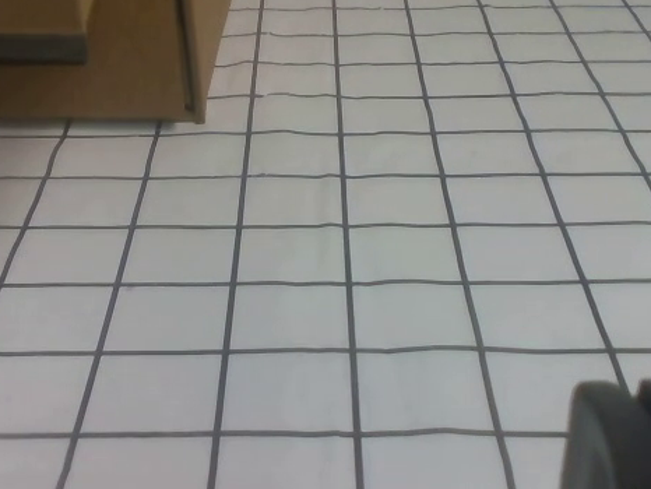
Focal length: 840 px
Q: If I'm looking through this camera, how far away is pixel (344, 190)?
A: 397 mm.
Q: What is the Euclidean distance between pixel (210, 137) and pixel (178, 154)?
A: 22 mm.
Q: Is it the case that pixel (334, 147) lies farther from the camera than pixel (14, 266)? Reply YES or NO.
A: YES.
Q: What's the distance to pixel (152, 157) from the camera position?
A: 422 mm.
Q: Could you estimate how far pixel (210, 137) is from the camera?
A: 436 mm.
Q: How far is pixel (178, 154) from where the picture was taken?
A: 423 mm.
